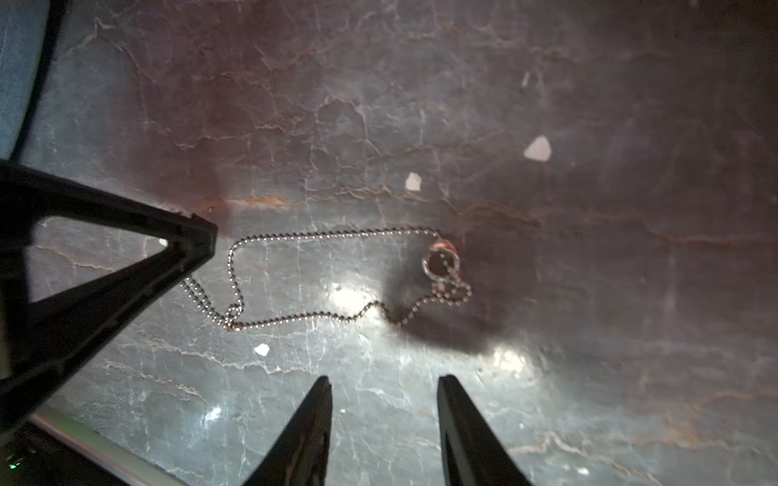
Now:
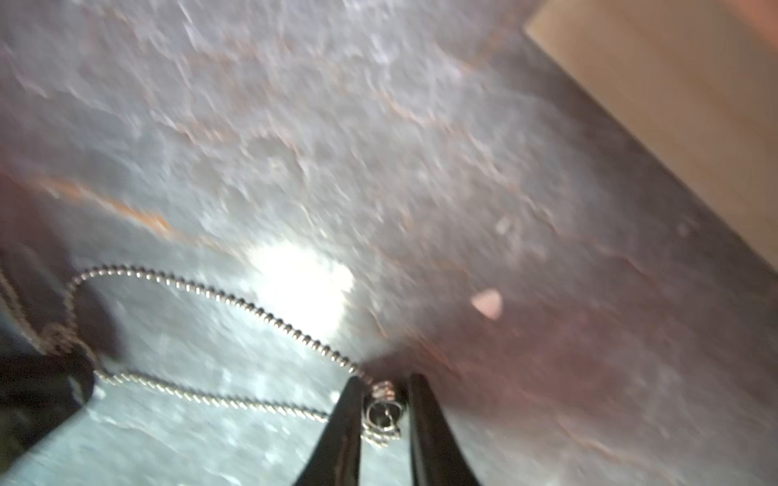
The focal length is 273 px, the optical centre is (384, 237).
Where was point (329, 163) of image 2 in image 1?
[376, 99]
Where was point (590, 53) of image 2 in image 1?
out of view
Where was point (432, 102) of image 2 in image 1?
[435, 16]
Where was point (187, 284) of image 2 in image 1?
[306, 236]
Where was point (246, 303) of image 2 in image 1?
[348, 232]
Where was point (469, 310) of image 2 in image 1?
[524, 163]
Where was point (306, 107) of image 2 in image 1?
[349, 68]
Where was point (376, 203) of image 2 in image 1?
[419, 111]
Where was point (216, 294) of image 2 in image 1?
[327, 235]
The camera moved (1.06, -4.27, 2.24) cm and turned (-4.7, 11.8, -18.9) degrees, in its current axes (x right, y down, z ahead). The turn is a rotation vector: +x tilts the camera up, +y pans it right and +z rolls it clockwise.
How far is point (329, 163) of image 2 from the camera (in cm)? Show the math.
Match in image 1: (376, 99)
Lens distortion: small, but non-square pixels can throw off triangulation
Depth by eye ≈ 8.5 cm
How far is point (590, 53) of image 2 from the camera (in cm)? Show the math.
Match in image 1: out of view, so can't triangulate
Depth by eye ≈ 7.0 cm
